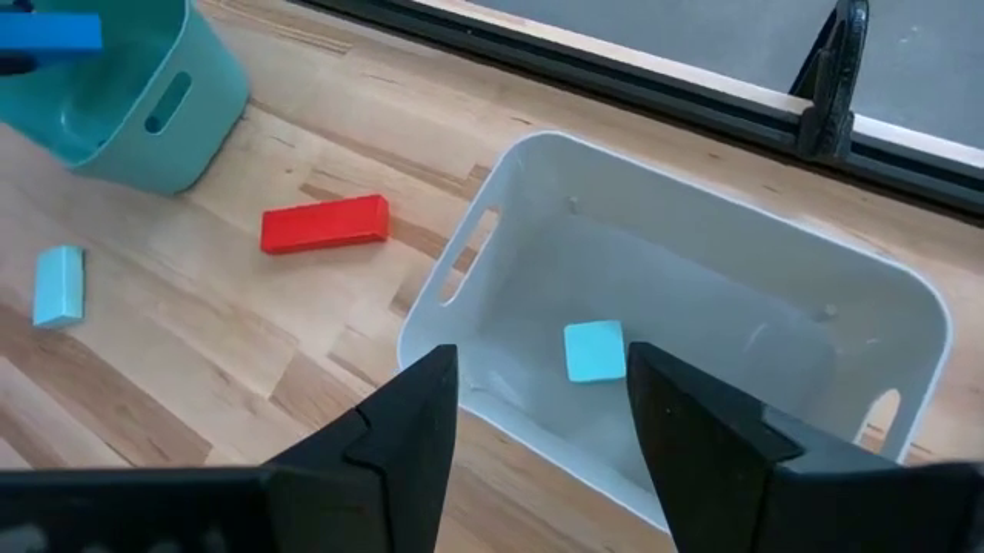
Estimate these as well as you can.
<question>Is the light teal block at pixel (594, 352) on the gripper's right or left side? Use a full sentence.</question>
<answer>From the hand's current position, the light teal block at pixel (594, 352) is to the right.</answer>
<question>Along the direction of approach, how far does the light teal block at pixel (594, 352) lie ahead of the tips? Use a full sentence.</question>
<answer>The forward distance from the fingertips along the gripper's pointing direction to the light teal block at pixel (594, 352) is 13.2cm.</answer>
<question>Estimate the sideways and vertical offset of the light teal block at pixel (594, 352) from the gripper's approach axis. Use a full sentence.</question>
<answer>The sideways and vertical offset from the gripper's axis to the light teal block at pixel (594, 352) is 3.7cm to the right and 7.1cm down.</answer>
